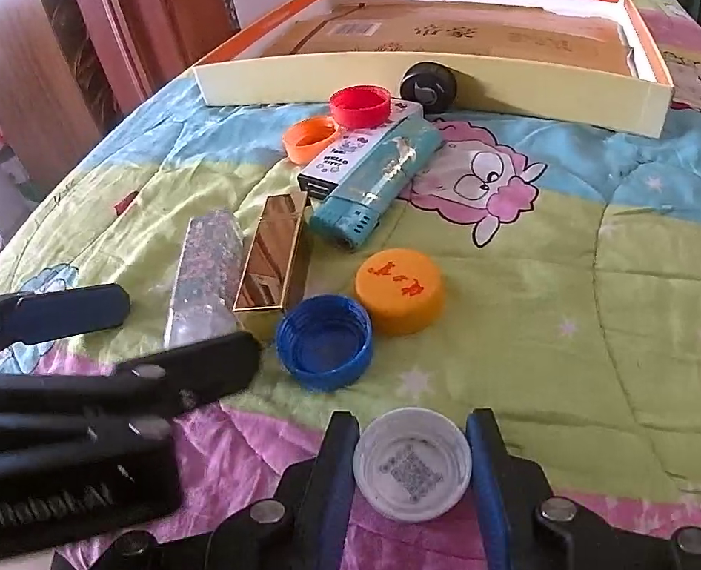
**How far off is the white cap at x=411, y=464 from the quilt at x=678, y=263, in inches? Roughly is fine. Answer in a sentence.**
From the quilt at x=678, y=263 to the white cap at x=411, y=464 it is 5 inches.

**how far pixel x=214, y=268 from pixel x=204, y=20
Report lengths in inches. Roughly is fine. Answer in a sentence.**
A string stretched from pixel x=214, y=268 to pixel x=204, y=20 would measure 15 inches.

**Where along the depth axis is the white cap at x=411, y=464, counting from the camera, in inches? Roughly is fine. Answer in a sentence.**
The depth at the white cap at x=411, y=464 is 4 inches.

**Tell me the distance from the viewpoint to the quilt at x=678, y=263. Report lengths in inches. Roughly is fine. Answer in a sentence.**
The depth of the quilt at x=678, y=263 is 6 inches.

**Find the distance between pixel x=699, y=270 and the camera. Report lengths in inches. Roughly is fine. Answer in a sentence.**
The camera's distance to pixel x=699, y=270 comes out to 5 inches.

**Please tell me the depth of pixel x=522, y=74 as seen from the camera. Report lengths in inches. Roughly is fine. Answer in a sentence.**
Looking through the camera, pixel x=522, y=74 is about 8 inches away.

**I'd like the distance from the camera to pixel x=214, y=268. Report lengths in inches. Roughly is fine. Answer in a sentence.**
The distance between the lens and pixel x=214, y=268 is 6 inches.

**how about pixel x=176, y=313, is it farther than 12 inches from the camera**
no

